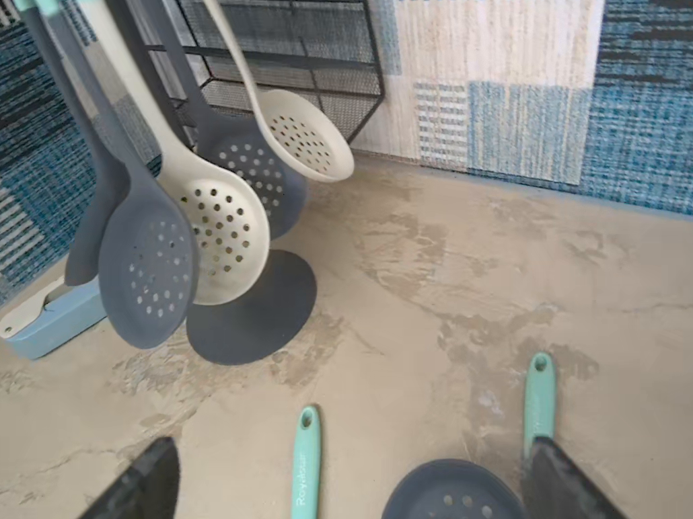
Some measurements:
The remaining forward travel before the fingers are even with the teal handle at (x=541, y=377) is 200 millimetres.
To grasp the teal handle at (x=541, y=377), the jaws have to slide right.
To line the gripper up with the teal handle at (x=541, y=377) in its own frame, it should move 144 millimetres to the right and 176 millimetres down.
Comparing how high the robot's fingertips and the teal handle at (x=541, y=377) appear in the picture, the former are lower.
